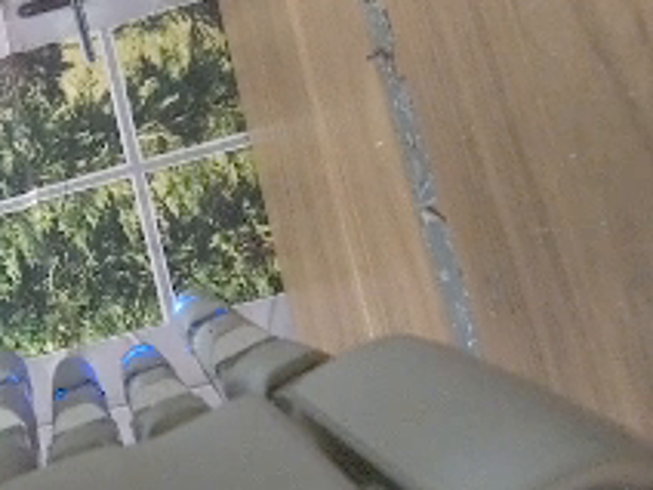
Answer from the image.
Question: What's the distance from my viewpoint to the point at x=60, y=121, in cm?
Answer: 52 centimetres.

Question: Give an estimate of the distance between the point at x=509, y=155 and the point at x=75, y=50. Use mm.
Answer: 409 millimetres.

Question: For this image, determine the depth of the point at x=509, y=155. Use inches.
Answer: 9 inches.

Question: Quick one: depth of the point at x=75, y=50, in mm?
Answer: 536 millimetres.

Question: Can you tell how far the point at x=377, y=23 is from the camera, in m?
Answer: 0.29 metres.

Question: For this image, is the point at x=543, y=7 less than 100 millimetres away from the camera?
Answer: No.

